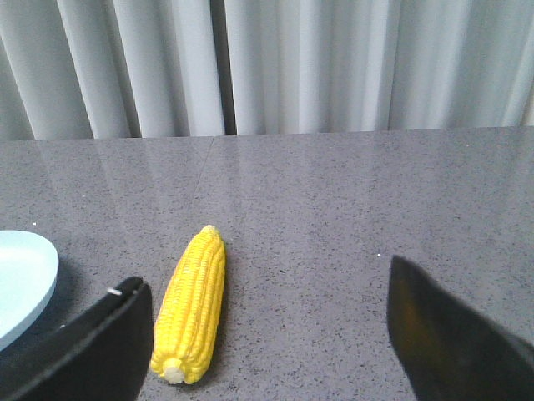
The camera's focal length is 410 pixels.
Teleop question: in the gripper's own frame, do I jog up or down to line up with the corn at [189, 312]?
For pointing at the corn at [189, 312], the required vertical shift in the gripper's own frame is down.
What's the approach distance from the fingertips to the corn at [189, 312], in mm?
173 mm in the pointing direction.
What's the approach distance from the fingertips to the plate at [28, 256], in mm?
293 mm in the pointing direction.
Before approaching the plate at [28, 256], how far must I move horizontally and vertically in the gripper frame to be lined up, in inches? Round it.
Move 10 in to the left and 6 in down.
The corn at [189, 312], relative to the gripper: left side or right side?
From what I can see, left.
